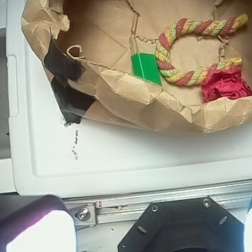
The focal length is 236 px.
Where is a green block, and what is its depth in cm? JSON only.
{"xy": [145, 66], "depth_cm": 26.7}
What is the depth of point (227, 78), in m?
0.26
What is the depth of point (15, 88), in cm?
29.5
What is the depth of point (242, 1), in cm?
28.7
